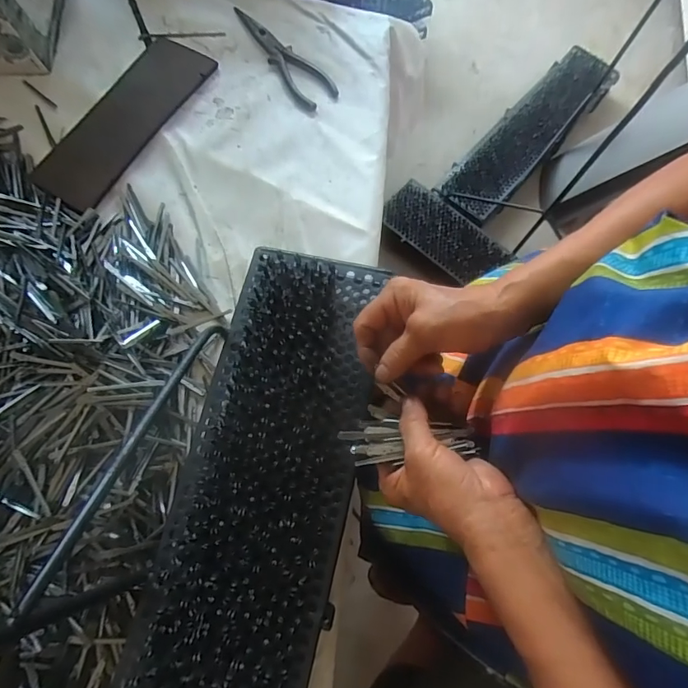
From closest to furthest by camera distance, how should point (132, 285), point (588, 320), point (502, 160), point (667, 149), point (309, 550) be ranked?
point (588, 320), point (309, 550), point (132, 285), point (667, 149), point (502, 160)

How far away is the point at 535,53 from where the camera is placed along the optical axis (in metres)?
1.372

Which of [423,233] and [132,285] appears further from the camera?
[423,233]

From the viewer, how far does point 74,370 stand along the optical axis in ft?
1.468

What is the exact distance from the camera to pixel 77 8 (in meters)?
0.616

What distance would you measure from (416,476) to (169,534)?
0.208 m

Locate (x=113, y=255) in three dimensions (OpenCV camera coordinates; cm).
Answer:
(-25.5, -9.8, 51.2)

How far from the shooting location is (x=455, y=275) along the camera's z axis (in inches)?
40.54

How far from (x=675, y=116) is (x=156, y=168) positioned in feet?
3.192

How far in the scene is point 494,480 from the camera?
1.072 ft

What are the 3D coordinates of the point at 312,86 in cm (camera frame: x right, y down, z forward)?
(-4.0, -32.9, 58.9)

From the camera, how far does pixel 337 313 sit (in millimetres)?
428

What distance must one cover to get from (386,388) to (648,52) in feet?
5.029

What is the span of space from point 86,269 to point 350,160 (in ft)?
1.074

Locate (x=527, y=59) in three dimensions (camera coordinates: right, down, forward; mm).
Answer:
(546, -844, 1367)

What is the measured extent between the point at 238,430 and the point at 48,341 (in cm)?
21.4

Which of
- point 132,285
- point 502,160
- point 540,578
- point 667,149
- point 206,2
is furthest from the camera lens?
point 502,160

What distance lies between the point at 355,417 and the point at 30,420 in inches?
12.23

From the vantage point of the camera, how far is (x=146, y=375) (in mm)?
458

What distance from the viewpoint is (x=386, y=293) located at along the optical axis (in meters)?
0.363

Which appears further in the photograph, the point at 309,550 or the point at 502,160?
the point at 502,160

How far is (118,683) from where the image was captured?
0.353 m
